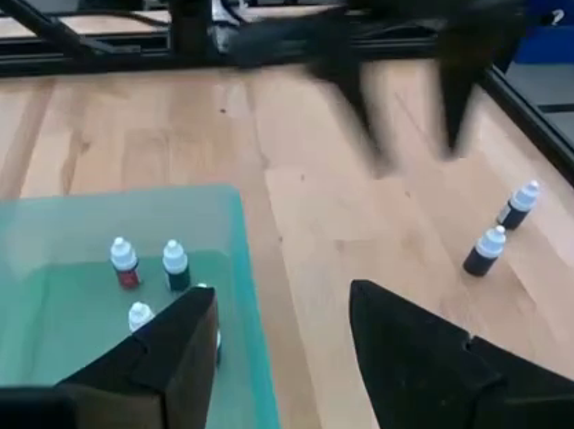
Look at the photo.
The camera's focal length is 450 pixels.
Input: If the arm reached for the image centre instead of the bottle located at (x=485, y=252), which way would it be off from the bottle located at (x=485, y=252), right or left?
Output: left
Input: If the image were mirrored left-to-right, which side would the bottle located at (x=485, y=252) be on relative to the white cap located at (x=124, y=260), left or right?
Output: left
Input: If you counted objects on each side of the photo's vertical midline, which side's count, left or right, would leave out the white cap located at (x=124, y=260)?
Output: right
